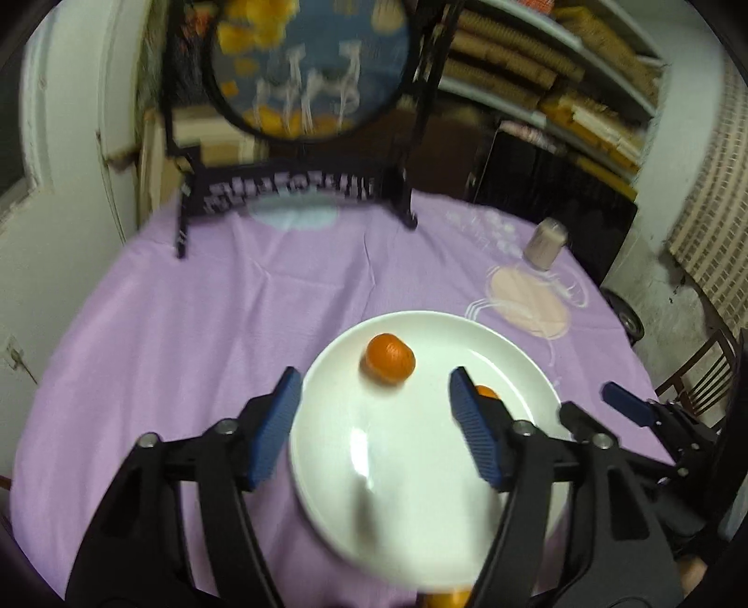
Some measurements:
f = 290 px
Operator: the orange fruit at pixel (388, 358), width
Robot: 4.4 centimetres
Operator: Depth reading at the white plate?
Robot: 18.6 centimetres
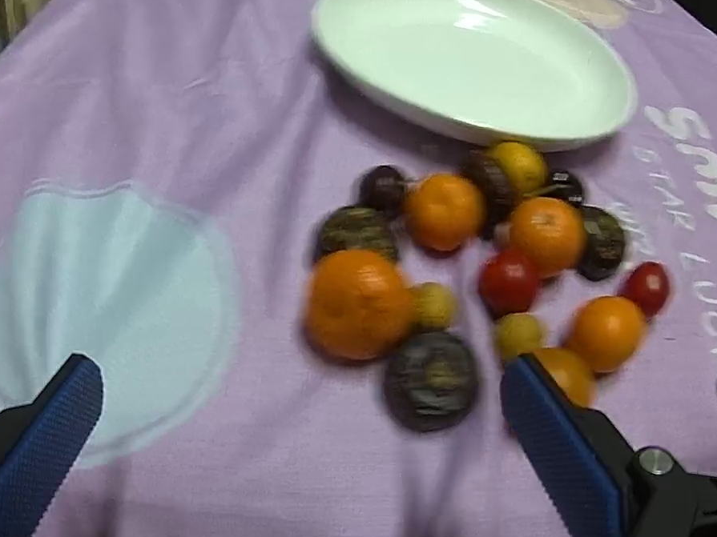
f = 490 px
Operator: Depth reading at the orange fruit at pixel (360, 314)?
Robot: 18.1 centimetres
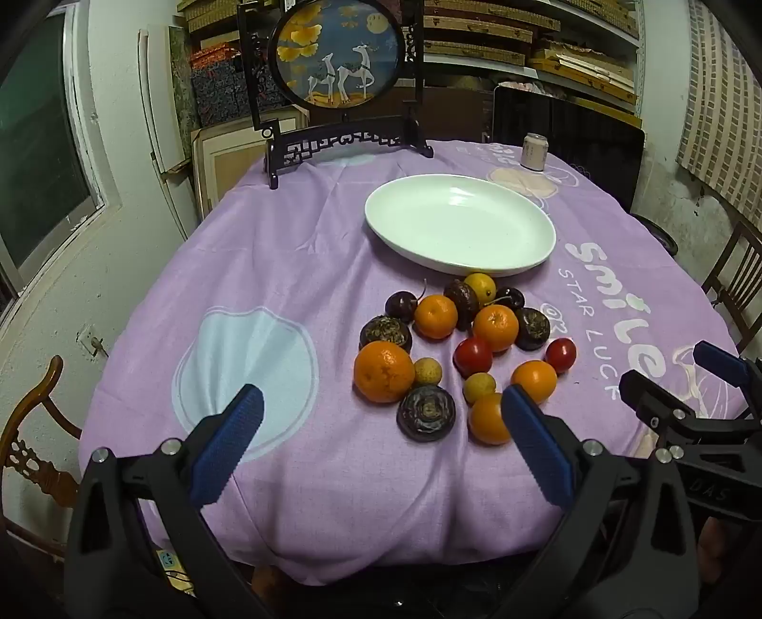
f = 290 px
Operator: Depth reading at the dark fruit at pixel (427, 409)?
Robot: 18.8 centimetres
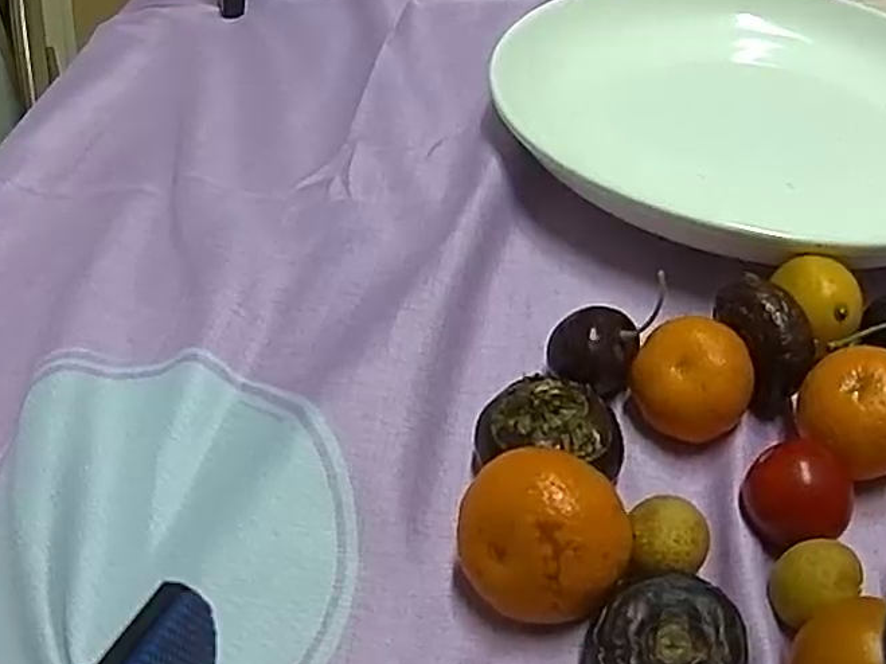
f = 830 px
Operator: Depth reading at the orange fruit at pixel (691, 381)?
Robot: 24.2 centimetres
